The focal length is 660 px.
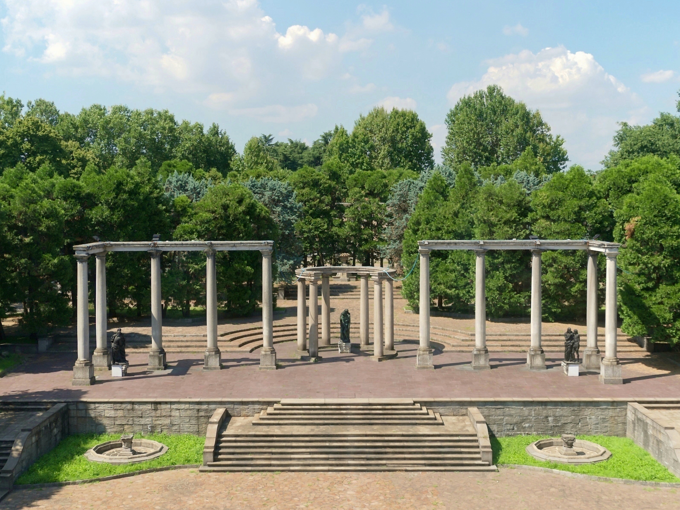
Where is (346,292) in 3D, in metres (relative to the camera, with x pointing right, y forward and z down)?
(0.54, 56.57, 3.20)

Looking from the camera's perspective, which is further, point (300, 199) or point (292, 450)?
point (300, 199)

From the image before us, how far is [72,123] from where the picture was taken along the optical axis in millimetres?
77298

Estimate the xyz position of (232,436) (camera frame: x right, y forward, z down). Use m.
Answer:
(-3.82, 23.56, 6.47)

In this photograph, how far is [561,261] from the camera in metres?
38.6

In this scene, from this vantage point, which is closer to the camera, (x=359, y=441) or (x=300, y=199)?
(x=359, y=441)

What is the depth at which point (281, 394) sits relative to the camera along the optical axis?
26.5 m

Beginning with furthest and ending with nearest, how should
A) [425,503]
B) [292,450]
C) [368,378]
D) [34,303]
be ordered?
[34,303], [368,378], [292,450], [425,503]

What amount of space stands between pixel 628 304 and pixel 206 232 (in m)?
25.1

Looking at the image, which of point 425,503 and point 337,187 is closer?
point 425,503

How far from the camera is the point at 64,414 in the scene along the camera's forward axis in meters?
25.3

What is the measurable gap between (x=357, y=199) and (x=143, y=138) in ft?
105

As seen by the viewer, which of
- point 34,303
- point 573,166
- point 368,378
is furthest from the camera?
point 573,166

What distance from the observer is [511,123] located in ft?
260

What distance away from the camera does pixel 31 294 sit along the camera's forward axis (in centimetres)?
3483

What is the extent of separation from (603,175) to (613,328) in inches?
739

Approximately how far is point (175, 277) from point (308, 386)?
1652 centimetres

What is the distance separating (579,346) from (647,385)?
4815 mm

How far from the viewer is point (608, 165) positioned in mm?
69395

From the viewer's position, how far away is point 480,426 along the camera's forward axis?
23.8 metres

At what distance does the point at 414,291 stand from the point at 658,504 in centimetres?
2613

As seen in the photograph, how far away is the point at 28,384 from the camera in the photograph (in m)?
28.6

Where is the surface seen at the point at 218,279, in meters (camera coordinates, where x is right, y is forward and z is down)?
(-7.68, 41.61, 1.55)
